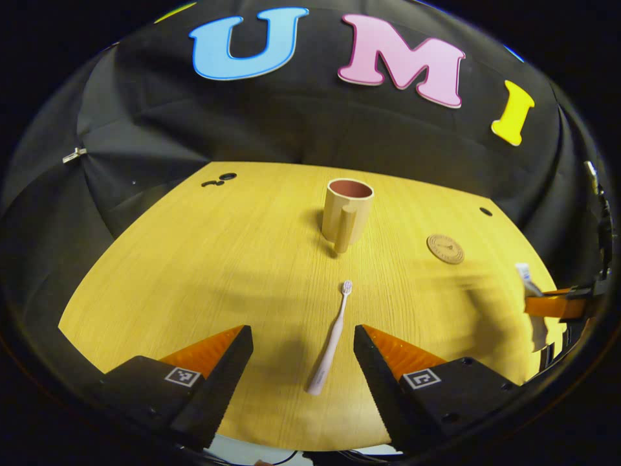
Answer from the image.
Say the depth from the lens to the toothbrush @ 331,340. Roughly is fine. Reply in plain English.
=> From the viewpoint of this photo, the toothbrush @ 331,340 is 8 inches away.
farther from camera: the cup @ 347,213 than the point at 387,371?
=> yes
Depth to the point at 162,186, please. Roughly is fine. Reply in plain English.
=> From the lens, the point at 162,186 is about 22 inches away.
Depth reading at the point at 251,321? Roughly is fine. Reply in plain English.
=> The distance between the lens and the point at 251,321 is 8 inches.
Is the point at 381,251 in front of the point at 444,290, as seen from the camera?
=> no
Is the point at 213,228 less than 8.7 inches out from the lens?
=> no
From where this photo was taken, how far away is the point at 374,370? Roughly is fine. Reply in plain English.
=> The camera depth at the point at 374,370 is 3 inches.
